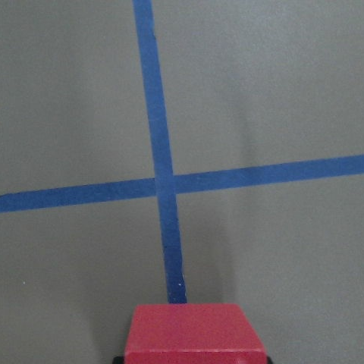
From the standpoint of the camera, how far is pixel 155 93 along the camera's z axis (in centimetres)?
19.4

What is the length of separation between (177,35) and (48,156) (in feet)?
0.321

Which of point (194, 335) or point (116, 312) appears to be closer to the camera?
point (194, 335)

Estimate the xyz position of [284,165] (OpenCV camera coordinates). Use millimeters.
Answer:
(56, -9, 193)

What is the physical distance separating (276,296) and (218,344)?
0.067m

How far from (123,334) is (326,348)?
110 mm

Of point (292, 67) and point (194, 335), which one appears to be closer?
point (194, 335)

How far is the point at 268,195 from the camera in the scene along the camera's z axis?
0.193 meters

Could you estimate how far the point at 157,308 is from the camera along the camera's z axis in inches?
6.48

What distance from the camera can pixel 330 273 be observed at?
7.55 inches

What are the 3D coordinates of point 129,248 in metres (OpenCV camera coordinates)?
(-0.028, 0.036, 0.191)

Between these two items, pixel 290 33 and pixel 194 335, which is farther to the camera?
pixel 290 33

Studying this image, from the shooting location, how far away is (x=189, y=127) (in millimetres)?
194

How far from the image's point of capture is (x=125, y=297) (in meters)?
0.191

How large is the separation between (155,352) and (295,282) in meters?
0.095

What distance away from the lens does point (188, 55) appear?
19.5 cm

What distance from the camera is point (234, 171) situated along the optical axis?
19.3 cm
